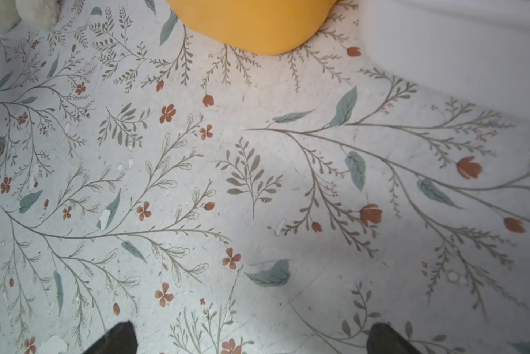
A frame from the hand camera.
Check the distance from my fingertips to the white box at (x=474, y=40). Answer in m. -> I'd put it at 0.140 m.
